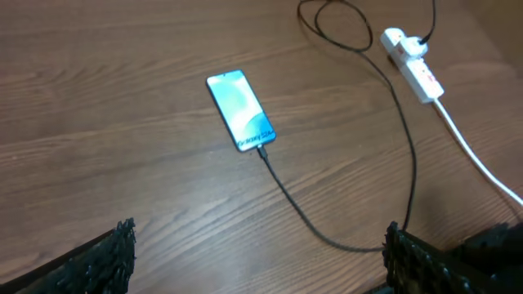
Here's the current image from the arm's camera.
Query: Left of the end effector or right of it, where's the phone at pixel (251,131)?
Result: Left.
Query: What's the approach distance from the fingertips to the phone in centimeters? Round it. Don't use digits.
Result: Thirty-six centimetres.
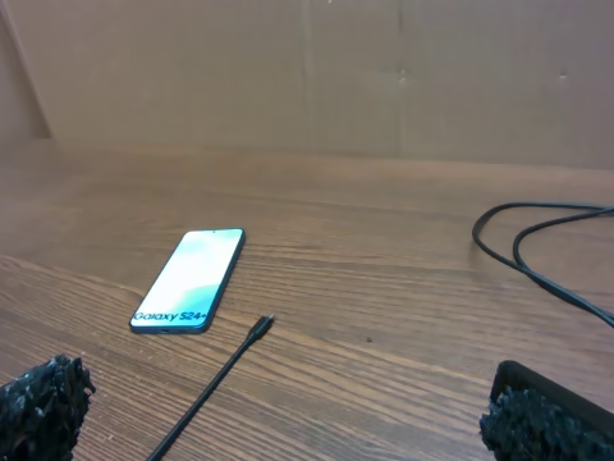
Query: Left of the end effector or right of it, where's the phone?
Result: Left.
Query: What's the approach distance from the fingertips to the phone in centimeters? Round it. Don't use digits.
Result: Twenty-five centimetres.
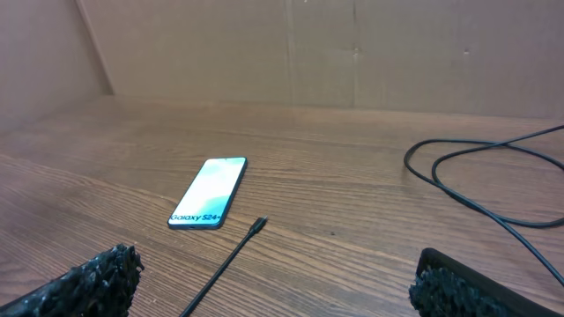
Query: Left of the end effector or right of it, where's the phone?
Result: Left.
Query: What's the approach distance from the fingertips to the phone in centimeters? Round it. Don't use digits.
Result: Twenty-four centimetres.
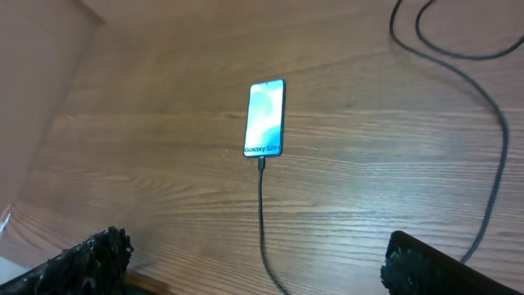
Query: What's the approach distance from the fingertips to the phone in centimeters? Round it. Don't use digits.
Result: Forty-one centimetres.
